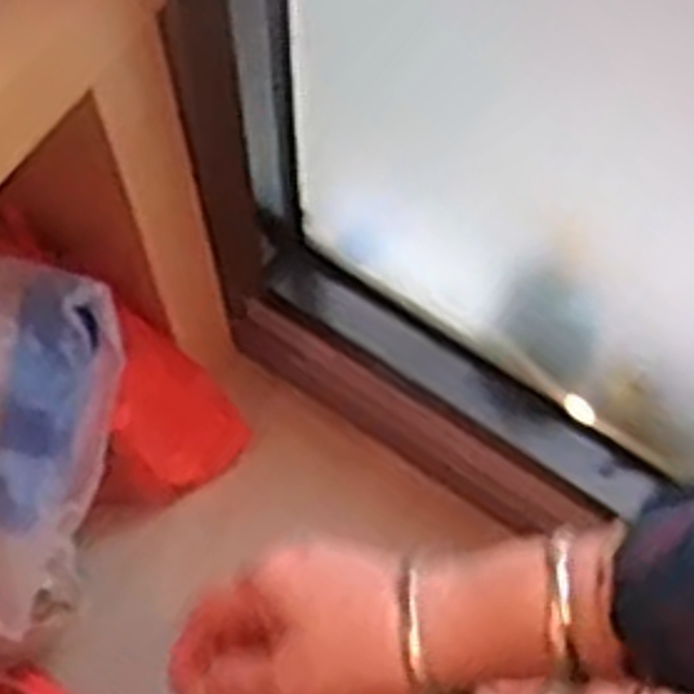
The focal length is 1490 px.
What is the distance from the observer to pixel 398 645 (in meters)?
0.509

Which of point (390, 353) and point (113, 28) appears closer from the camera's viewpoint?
point (113, 28)

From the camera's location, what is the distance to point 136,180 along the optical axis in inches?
40.66

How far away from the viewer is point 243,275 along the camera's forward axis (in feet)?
3.945

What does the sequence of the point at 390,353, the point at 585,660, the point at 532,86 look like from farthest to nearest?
1. the point at 390,353
2. the point at 532,86
3. the point at 585,660

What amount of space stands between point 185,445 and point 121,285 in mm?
150

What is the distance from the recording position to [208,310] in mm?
1227

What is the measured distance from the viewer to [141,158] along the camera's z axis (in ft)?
3.338

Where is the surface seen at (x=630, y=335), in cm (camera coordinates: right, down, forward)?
(19.3, -0.8, 100.6)

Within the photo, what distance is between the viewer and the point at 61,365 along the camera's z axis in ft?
3.594

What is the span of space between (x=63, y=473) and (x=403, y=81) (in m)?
0.398

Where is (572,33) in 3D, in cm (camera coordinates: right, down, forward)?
(12.5, -17.3, 81.3)

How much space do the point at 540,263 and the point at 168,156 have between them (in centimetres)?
27.2

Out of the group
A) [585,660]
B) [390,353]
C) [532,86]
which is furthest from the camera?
[390,353]

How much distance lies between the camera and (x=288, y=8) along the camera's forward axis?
909 millimetres

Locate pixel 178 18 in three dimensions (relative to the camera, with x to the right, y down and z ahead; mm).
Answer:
(-108, -210, 955)

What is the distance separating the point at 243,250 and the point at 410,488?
278mm

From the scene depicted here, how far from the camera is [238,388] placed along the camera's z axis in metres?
1.277

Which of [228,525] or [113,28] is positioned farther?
[228,525]

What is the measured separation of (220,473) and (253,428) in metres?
0.047

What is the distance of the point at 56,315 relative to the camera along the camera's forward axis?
1092 millimetres

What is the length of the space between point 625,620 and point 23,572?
71.8cm
